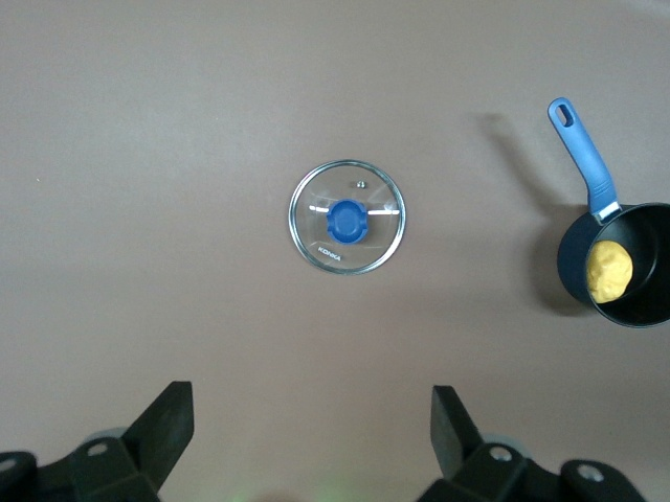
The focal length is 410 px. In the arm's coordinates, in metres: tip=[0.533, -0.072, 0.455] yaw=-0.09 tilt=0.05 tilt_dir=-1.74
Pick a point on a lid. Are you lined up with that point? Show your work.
Lid: at (347, 215)
Going straight down, the gripper lands at: (332, 255)
Gap right in the picture ~ 0.021 m
Gap up in the picture ~ 0.063 m
Picture right, in the arm's axes = (cos(yaw), sin(yaw)) = (cos(-0.09), sin(-0.09)) = (0.996, -0.090)
Picture up, in the arm's axes = (-sin(yaw), cos(yaw)) = (0.090, 0.996)
Move = gap right * picture right + gap up * picture up = 0.021 * (0.996, -0.090) + 0.063 * (0.090, 0.996) = (0.027, 0.061) m
Goal = tip + move = (0.533, -0.072) + (0.027, 0.061) = (0.560, -0.011) m
Length of the move = sqrt(0.027**2 + 0.061**2) = 0.067 m
Lined up (within 0.02 m)? 0.067 >= 0.02, so no
